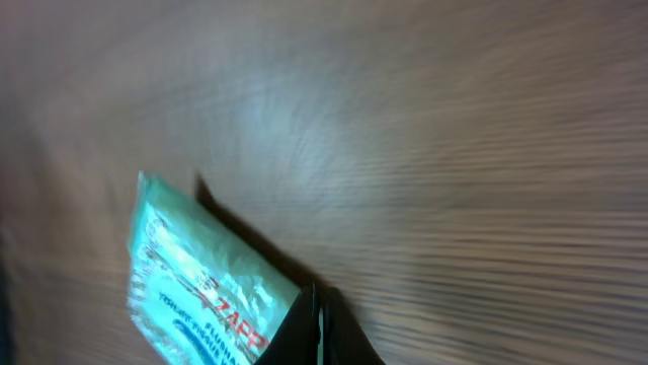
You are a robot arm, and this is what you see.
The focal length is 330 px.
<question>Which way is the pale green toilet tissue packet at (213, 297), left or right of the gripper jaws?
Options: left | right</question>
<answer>left</answer>
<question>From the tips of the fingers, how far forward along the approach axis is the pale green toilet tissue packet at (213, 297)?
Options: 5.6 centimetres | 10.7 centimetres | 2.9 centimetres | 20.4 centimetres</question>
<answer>2.9 centimetres</answer>
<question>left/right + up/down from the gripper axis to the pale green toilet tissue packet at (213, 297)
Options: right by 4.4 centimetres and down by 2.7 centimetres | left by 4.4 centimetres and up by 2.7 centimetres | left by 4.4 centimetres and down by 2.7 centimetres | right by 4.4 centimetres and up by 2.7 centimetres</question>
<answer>left by 4.4 centimetres and down by 2.7 centimetres</answer>
